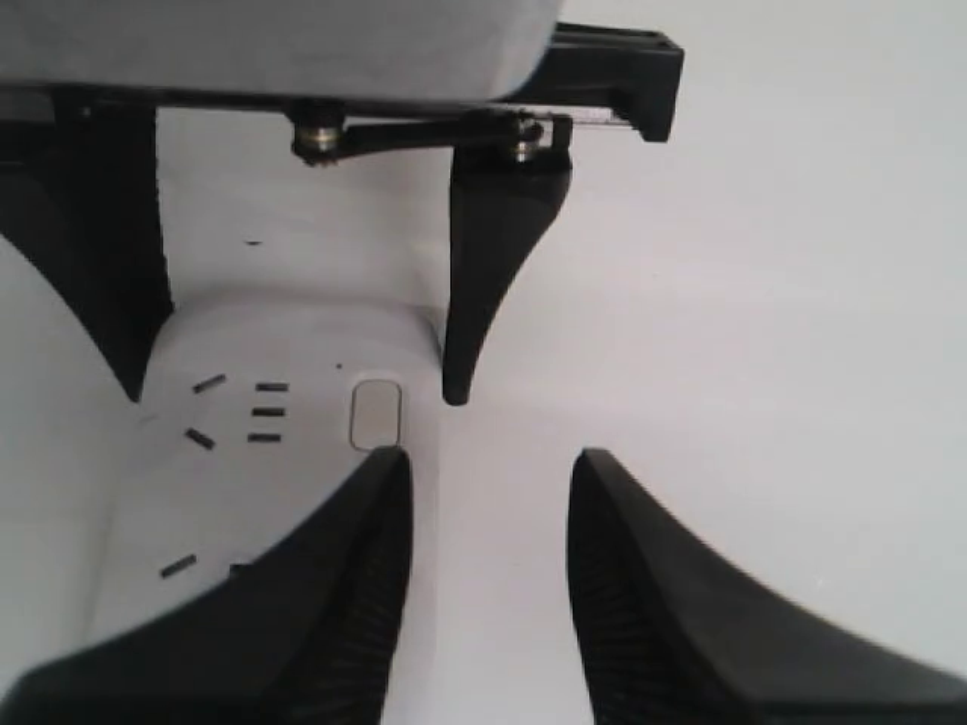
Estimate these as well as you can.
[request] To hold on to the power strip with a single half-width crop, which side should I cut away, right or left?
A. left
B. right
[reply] B
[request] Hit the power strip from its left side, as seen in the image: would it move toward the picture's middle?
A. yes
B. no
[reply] A
